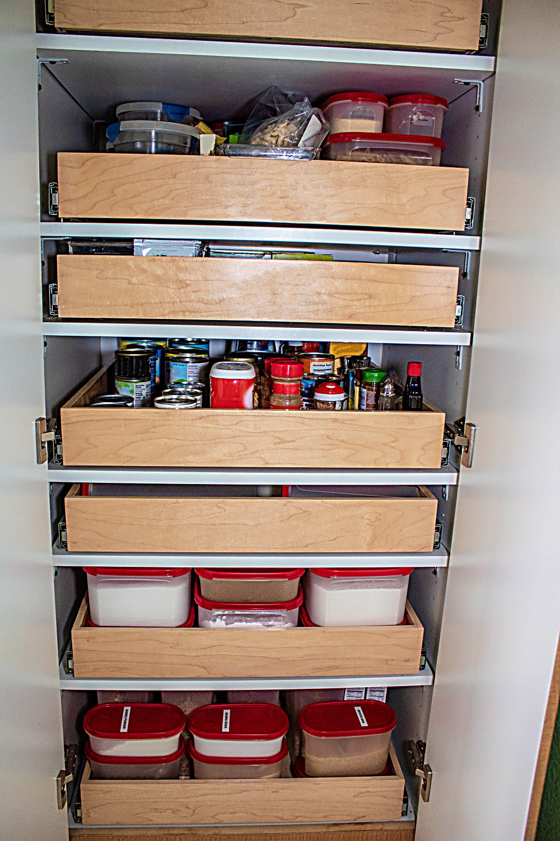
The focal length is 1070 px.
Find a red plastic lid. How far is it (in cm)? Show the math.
Position in the image: (385, 138)
Edge pixels: (329, 135), (443, 141)
Size in pixels = √((443 − 329)² + (141 − 135)²) = 114 px
True size ≈ 17.0 cm
Distance from the camera = focal length × true size / size in pixels = 1070 × 17.0 / 114 = 159.6 cm
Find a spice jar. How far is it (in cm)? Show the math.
Position in the image: (287, 384)
Edge pixels: (285, 408), (287, 359)
Size in pixels = √((287 − 285)² + (408 − 359)²) = 49 px
True size ≈ 7.4 cm
Distance from the camera = focal length × true size / size in pixels = 1070 × 7.4 / 49 = 161.6 cm
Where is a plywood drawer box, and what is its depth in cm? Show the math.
Position in the image: (260, 189)
Edge pixels: (58, 182), (466, 199)
Size in pixels = √((466 − 58)² + (199 − 182)²) = 408 px
True size ≈ 58.7 cm
Distance from the camera = focal length × true size / size in pixels = 1070 × 58.7 / 408 = 153.9 cm
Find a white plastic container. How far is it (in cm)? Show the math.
Position in the image: (384, 149)
Edge pixels: (323, 146), (441, 150)
Size in pixels = √((441 − 323)² + (150 − 146)²) = 118 px
True size ≈ 17.6 cm
Distance from the camera = focal length × true size / size in pixels = 1070 × 17.6 / 118 = 159.6 cm
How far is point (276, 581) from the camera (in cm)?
168.0
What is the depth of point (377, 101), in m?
1.597
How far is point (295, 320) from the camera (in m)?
1.564
